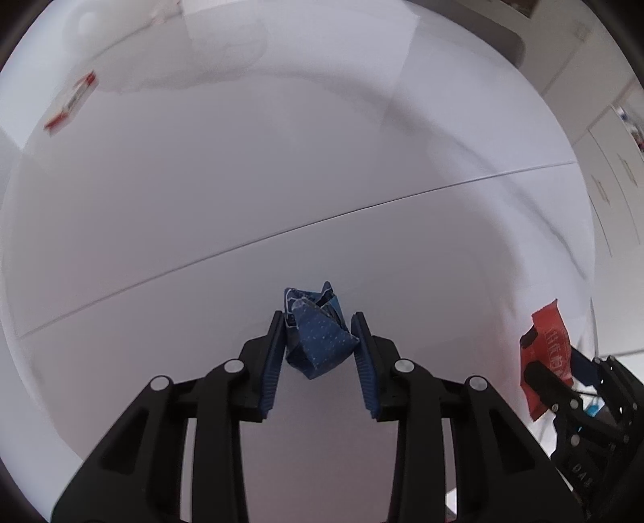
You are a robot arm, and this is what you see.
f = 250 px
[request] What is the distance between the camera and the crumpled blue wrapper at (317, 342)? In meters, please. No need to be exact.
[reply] About 0.10 meters.
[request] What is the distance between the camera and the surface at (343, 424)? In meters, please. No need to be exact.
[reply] About 0.14 meters.
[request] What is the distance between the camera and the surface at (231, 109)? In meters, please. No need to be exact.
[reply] About 0.20 meters.
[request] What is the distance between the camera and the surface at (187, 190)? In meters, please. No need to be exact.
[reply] About 0.17 meters.
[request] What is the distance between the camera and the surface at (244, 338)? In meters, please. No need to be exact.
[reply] About 0.15 meters.
